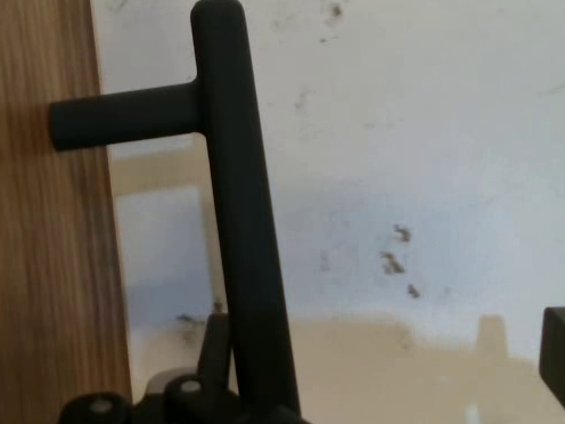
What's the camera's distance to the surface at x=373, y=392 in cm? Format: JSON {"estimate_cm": 23.6}
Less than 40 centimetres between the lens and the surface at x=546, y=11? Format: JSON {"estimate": true}
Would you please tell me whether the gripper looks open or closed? The gripper looks open, with dark parts set apart at the bottom and right edge of the photo.
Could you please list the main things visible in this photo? Black bar handle, pale marked surface, brown wood-grain surface, dark gripper parts
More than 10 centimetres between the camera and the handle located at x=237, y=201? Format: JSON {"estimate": true}
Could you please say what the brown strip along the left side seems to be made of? It seems to be made of wood or a wood-grain laminate.
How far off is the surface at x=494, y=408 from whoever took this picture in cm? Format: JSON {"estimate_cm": 23.3}
